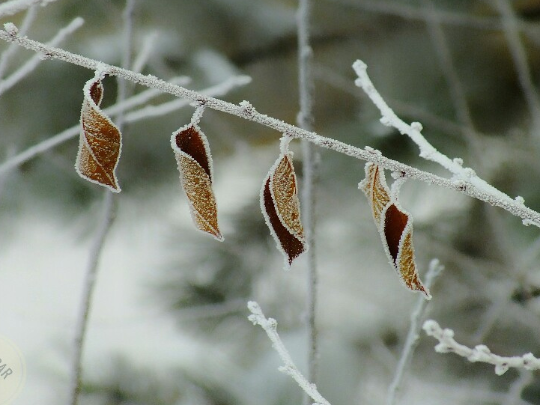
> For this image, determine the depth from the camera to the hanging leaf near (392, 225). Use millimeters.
Roughly 304 millimeters.
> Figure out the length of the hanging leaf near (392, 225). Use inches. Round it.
Roughly 2 inches.
